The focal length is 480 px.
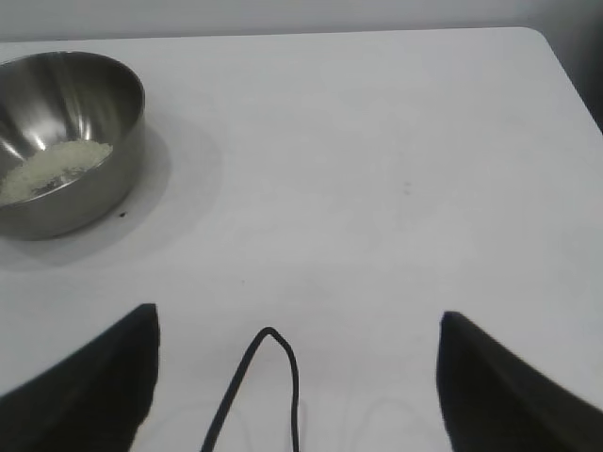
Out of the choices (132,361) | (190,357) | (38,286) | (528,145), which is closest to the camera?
(132,361)

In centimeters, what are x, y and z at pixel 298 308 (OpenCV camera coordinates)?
(-0.5, 6.9, 36.0)

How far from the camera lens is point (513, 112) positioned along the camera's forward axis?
0.497 metres

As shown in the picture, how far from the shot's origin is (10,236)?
0.389 m

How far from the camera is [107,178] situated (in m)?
0.391

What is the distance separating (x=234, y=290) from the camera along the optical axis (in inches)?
14.71

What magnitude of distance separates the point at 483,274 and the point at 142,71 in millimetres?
460

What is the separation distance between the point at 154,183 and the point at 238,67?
0.674 feet

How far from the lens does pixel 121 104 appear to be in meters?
0.464

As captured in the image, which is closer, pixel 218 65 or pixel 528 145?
pixel 528 145

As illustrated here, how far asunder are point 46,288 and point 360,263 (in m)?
0.249

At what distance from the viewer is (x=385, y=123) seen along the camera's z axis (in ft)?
1.637

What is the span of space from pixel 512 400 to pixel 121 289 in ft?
1.137

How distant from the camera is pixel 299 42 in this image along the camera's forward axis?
615 millimetres

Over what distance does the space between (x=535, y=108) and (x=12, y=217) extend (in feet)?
1.590

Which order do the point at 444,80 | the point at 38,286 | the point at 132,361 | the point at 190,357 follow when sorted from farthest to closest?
the point at 444,80 → the point at 38,286 → the point at 190,357 → the point at 132,361

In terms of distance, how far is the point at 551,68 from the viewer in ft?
1.790

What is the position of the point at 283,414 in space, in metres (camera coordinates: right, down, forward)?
(-0.014, 0.126, 0.308)

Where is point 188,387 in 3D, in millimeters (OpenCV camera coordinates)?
(-77, 114, 324)

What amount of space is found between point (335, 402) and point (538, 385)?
0.789ft

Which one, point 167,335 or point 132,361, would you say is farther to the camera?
point 167,335

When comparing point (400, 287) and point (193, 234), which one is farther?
point (193, 234)

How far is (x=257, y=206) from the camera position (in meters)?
0.433
